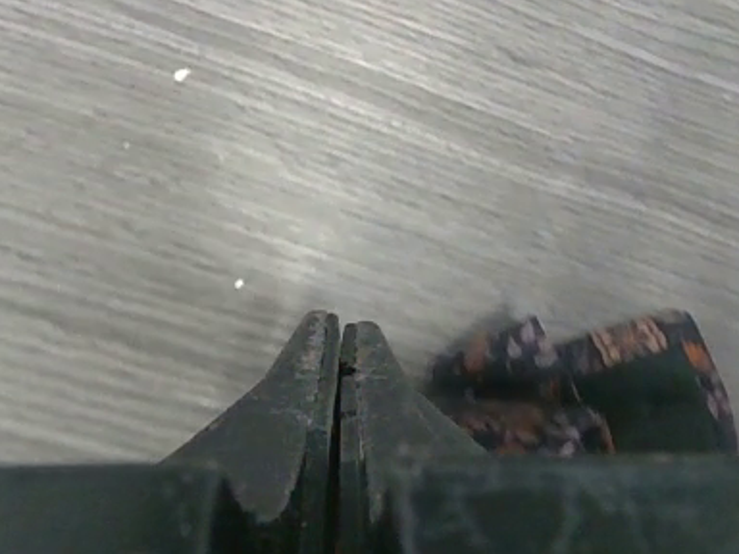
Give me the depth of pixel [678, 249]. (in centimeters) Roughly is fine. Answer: About 20 centimeters.
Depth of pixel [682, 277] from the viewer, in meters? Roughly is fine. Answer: About 0.20 meters.
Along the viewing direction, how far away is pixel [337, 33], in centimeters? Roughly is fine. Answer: About 18 centimeters.
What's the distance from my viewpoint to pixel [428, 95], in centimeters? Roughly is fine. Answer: About 19 centimeters.
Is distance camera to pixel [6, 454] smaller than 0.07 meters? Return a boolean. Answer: False
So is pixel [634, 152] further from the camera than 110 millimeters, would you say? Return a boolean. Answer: True
